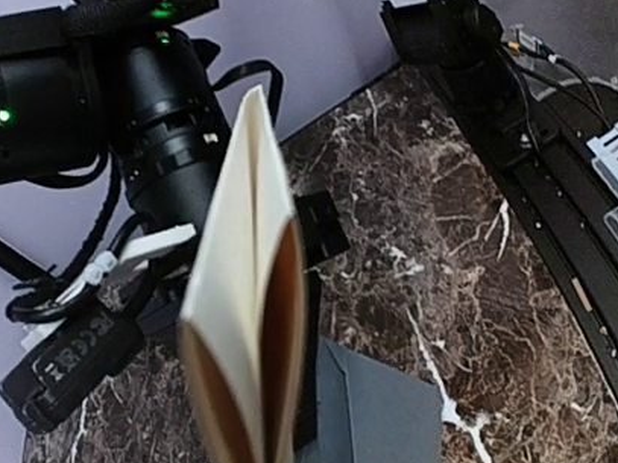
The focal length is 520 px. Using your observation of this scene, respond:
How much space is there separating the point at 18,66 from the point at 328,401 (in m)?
0.204

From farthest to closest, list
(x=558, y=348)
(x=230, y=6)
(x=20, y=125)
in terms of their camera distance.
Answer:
1. (x=230, y=6)
2. (x=558, y=348)
3. (x=20, y=125)

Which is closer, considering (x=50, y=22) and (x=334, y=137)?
(x=50, y=22)

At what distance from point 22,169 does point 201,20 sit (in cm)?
48.6

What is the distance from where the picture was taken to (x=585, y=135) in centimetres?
41.6

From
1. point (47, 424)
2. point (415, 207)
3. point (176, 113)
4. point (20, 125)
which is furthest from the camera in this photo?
point (415, 207)

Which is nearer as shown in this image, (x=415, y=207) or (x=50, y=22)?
(x=50, y=22)

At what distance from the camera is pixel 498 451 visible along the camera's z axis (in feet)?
1.060

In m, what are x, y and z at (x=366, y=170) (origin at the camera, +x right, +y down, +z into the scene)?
(0.062, -0.065, 0.558)

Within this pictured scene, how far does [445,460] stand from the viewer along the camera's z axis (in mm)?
341

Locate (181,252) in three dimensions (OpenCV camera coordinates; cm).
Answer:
(-4.9, 0.8, 19.7)

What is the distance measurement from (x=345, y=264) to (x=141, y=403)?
0.282 metres

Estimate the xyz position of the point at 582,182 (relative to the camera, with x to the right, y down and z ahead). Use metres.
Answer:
(0.230, -0.038, 0.396)

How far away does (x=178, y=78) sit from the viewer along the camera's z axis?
220 millimetres

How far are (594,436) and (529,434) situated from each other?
0.046 meters

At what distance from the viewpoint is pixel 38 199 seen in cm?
76.3

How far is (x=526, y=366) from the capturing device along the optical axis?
1.137ft

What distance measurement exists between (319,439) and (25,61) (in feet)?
0.684

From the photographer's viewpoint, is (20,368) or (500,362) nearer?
(20,368)

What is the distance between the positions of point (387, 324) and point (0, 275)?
0.704 meters

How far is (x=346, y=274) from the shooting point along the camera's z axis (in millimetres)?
493

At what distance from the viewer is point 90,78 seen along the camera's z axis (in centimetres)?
19.7

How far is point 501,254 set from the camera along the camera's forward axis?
409 millimetres
